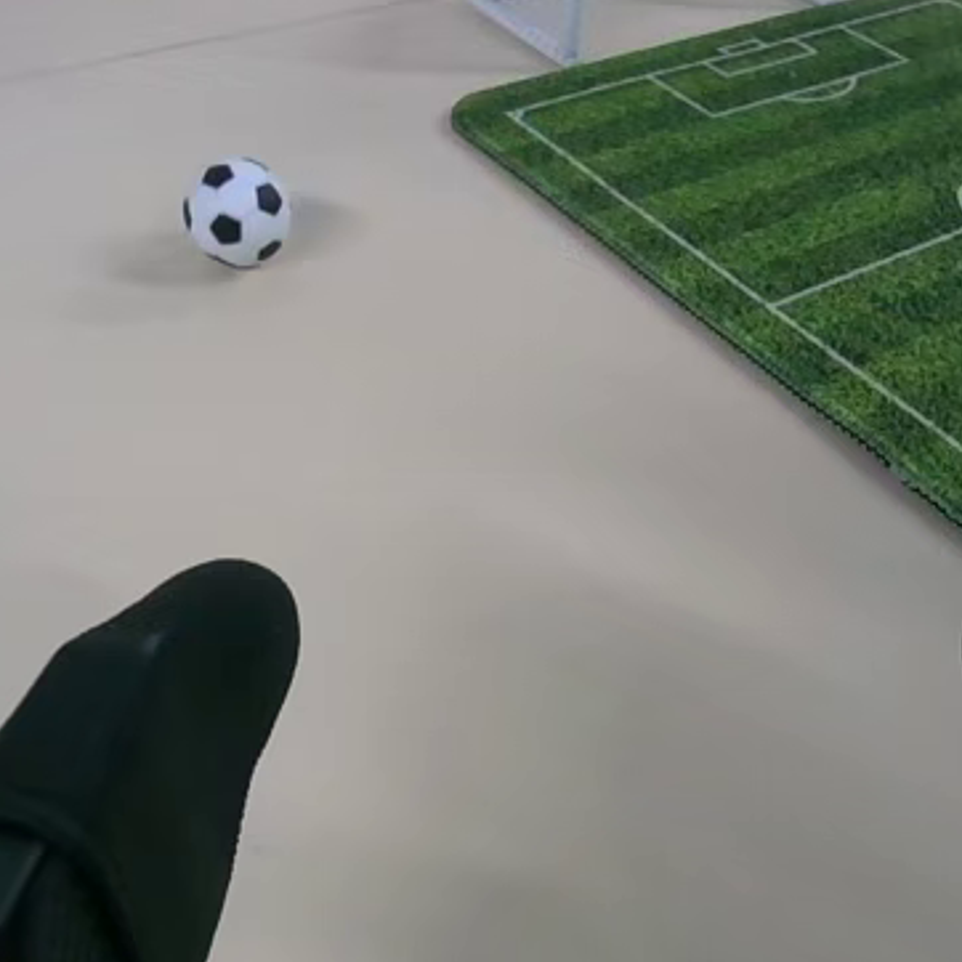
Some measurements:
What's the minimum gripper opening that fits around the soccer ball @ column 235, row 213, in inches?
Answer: About 0.9 inches.
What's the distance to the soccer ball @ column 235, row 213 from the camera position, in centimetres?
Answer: About 23.3 centimetres.
